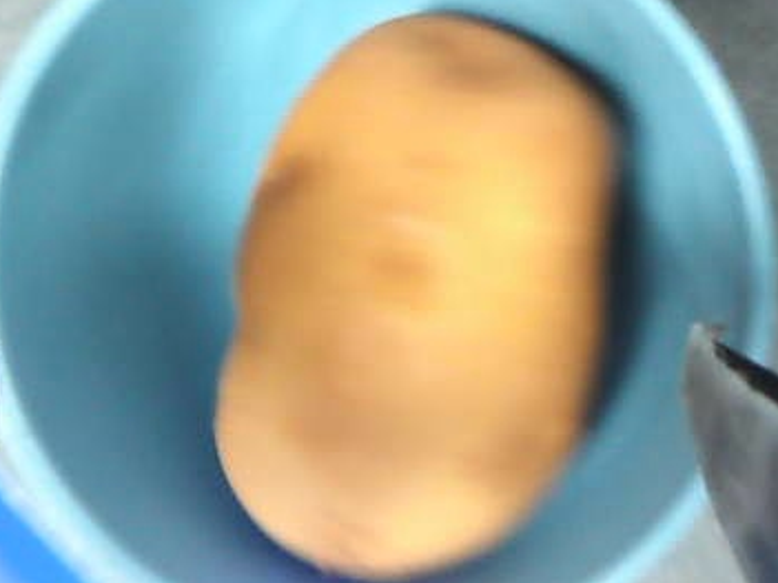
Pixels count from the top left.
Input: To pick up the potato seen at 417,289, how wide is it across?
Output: 59 mm
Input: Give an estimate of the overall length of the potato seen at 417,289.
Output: 89 mm
